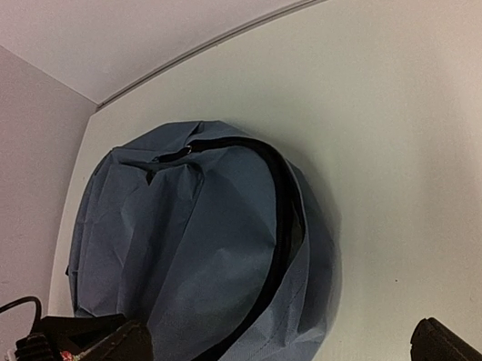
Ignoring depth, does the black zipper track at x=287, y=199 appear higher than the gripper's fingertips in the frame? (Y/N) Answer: Y
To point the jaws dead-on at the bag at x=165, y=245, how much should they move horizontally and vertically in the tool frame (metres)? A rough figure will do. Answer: left: 0.14 metres and down: 0.13 metres
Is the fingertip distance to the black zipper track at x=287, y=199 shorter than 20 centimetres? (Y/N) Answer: Y
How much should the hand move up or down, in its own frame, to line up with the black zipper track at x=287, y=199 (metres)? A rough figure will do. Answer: down: 0.04 metres
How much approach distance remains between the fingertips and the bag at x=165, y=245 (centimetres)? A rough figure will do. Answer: 22 centimetres
